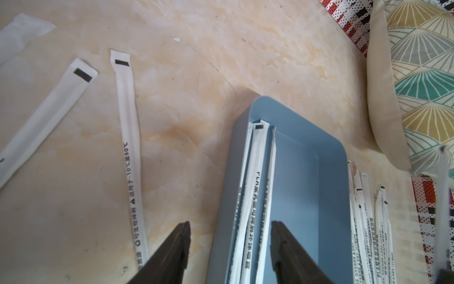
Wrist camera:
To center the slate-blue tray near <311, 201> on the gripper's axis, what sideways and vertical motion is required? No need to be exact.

The alignment correction needed for the slate-blue tray near <311, 201> in the end effector's frame is 12 centimetres to the right and 9 centimetres down.

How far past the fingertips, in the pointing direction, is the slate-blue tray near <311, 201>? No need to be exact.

11 centimetres more.

